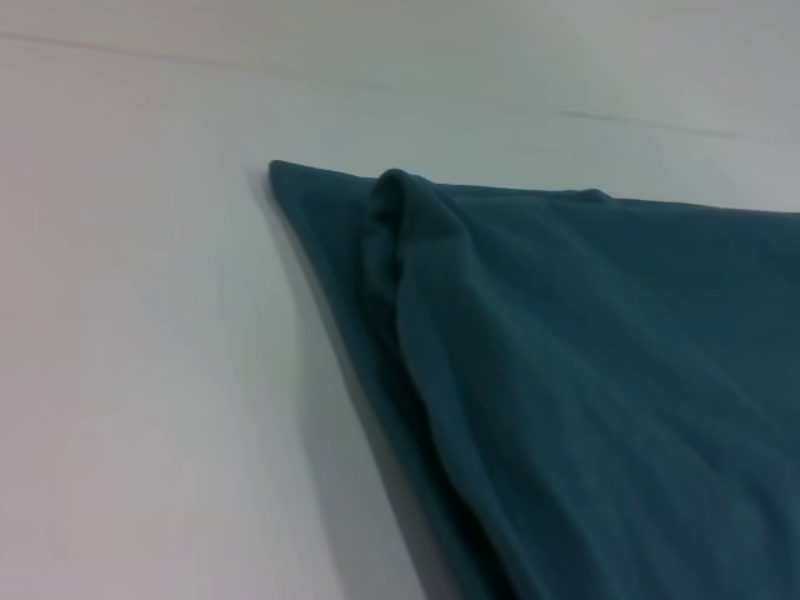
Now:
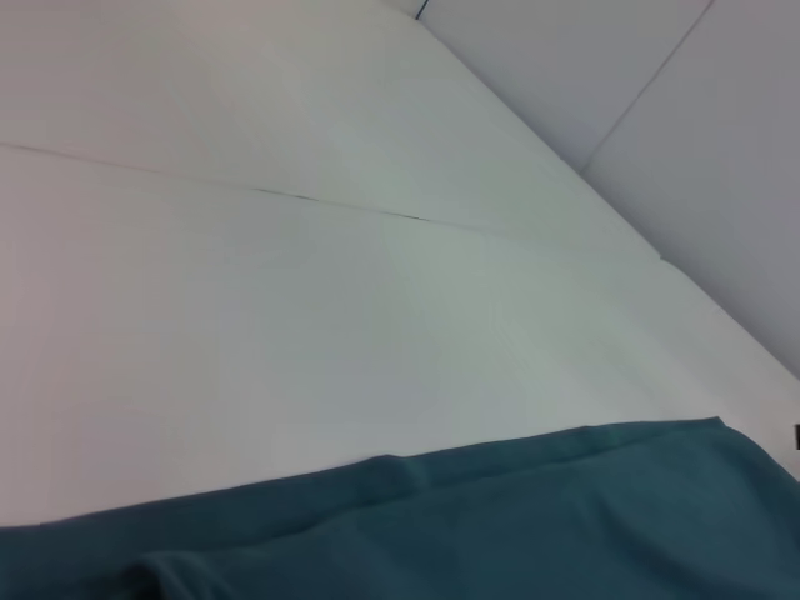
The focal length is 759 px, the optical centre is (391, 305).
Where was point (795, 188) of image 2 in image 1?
out of view
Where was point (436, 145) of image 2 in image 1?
[736, 56]
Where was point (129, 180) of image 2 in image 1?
[452, 108]
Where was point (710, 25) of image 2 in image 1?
out of view
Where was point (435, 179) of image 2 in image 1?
[739, 92]
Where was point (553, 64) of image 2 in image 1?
out of view
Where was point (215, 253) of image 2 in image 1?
[533, 172]
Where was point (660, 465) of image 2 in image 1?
out of view
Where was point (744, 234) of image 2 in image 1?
out of view
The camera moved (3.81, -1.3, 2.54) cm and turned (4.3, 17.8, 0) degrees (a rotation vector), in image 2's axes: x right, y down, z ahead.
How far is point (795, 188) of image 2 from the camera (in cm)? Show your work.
Match in image 1: out of view, so can't triangulate
Depth by eye ≈ 86.4 cm
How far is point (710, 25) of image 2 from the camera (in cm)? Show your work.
Match in image 1: out of view, so can't triangulate
Depth by eye ≈ 93.0 cm
